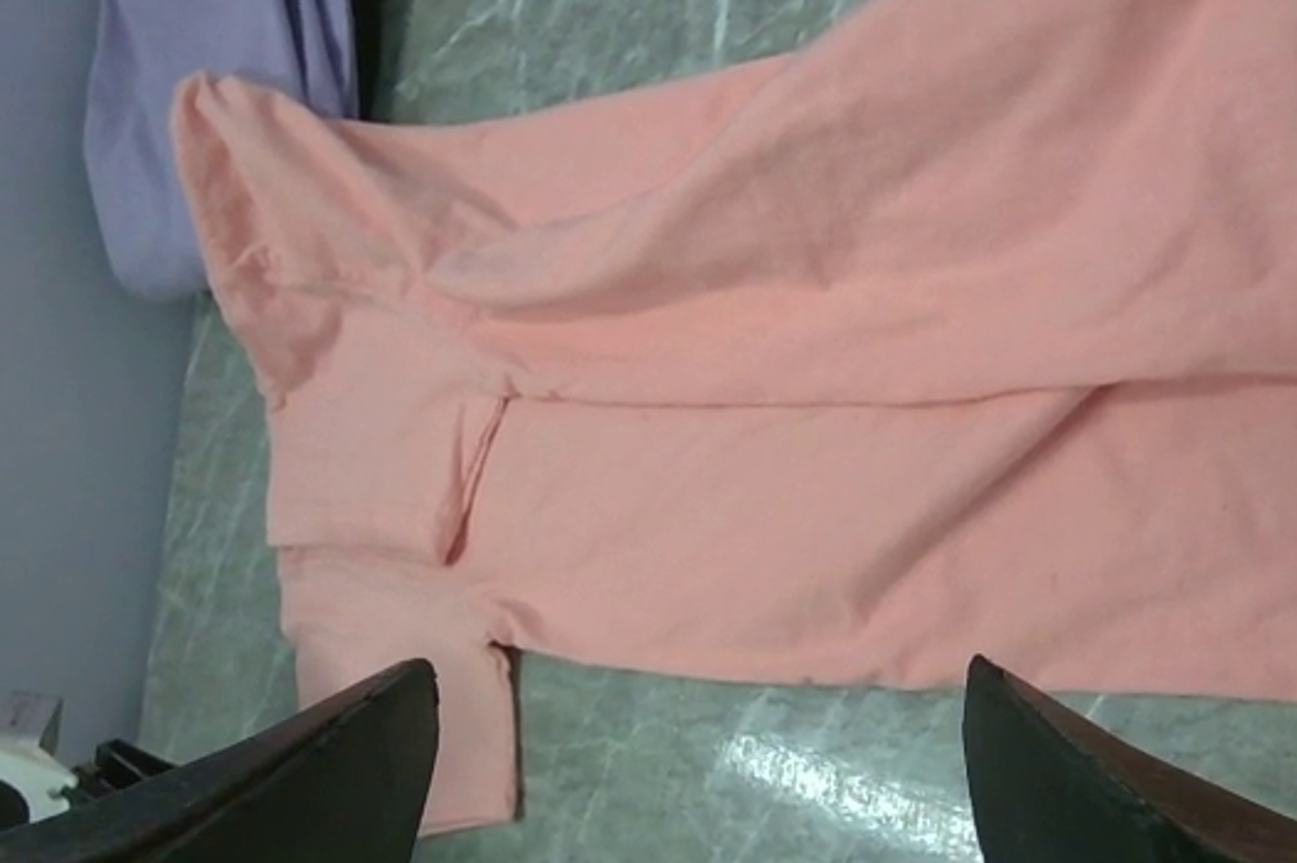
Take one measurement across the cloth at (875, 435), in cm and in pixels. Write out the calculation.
Actual size ≈ 22.3 cm
Opposite edges: (828, 35), (905, 686)
Size in the image = sqrt((905 - 828)^2 + (686 - 35)^2) = 656 px
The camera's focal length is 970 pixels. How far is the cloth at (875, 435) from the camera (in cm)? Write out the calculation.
Depth = focal length * actual size / size in the image = 970 * 22.3 / 656 = 33.0 cm
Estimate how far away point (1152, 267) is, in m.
0.288
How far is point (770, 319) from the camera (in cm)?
38.8
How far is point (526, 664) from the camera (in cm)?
46.5
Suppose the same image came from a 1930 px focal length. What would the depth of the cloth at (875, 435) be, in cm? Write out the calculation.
Depth = focal length * actual size / size in the image = 1930 * 22.3 / 656 = 65.6 cm
